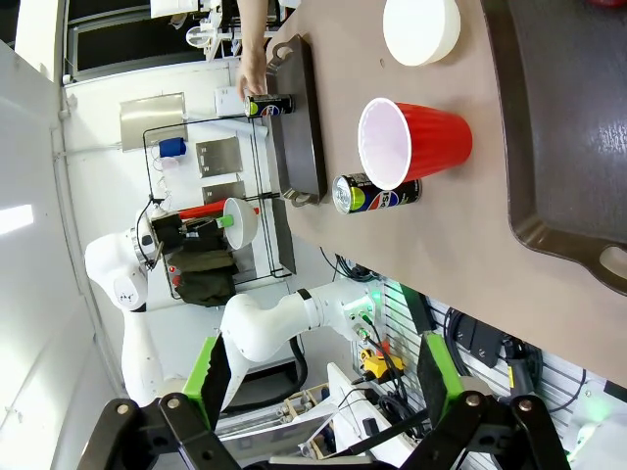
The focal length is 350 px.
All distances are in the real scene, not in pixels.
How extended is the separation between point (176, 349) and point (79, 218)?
212.1 centimetres

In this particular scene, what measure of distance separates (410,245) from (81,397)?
384.6 cm

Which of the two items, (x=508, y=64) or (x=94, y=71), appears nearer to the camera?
(x=508, y=64)

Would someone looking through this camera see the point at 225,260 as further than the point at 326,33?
Yes

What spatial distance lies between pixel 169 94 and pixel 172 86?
0.337ft

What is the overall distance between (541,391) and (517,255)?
0.306m

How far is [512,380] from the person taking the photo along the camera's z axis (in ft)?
1.607

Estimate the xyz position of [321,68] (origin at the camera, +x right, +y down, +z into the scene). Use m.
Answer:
(0.015, -0.356, 0.667)

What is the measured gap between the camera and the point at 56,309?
2817 millimetres

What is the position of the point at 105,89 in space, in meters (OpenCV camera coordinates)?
(-2.480, -1.814, 3.427)

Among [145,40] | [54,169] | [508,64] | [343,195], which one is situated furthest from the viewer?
[145,40]

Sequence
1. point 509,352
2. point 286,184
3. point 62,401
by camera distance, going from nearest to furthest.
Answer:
point 509,352
point 286,184
point 62,401

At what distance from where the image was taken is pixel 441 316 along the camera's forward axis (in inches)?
28.40

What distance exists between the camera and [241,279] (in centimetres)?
451.2

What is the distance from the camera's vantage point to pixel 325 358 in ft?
11.975

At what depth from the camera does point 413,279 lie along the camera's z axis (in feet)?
1.777

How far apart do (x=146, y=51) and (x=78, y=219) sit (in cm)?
217.9

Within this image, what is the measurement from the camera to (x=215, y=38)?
2.689 m

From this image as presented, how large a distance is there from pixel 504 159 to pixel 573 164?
0.088 meters

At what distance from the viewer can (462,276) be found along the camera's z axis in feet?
1.426

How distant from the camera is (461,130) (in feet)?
1.198

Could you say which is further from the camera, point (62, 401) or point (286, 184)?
point (62, 401)

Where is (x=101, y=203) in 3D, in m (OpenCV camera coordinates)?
(-2.530, -0.467, 3.679)
